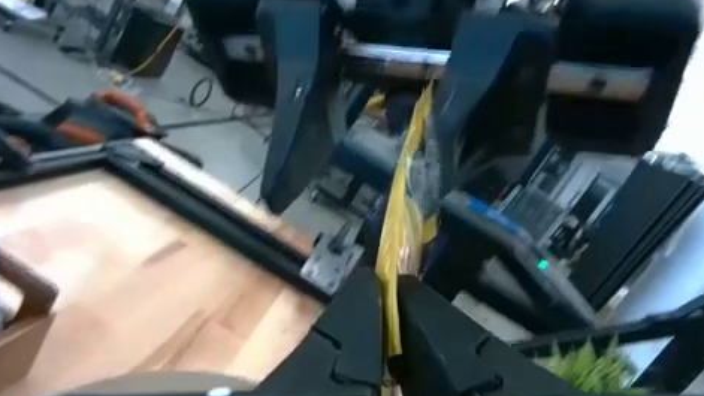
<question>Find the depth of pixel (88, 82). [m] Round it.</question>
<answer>Maybe 3.43 meters.</answer>
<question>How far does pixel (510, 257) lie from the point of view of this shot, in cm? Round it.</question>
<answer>102 centimeters from the camera.</answer>
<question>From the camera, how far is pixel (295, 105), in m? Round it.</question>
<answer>The depth is 0.16 meters.</answer>
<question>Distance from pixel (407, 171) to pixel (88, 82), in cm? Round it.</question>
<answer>Estimated: 389 centimeters.</answer>
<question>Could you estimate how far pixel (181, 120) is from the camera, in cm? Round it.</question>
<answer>375 centimeters or so.</answer>
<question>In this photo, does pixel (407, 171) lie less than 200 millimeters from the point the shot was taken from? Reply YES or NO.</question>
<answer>YES.</answer>
